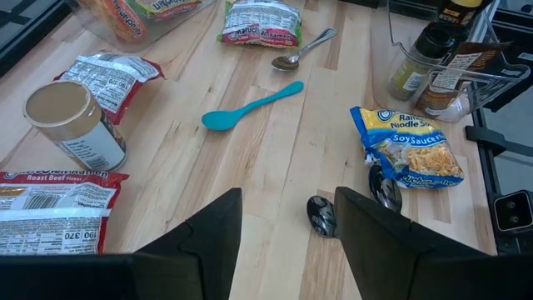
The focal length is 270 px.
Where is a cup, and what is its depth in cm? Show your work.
Position in the image: (73, 125)
Edge pixels: (60, 149), (98, 103)
Apparent size = sqrt((98 - 60)**2 + (149 - 103)**2) = 60 px
True size ~ 6.0 cm
Depth = focal length * true size / apparent size = 270 * 6.0 / 60 = 27.0 cm
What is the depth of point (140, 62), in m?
0.37
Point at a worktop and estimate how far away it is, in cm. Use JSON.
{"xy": [251, 158], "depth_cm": 36.8}
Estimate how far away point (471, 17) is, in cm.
42.0
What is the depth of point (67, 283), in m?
0.04
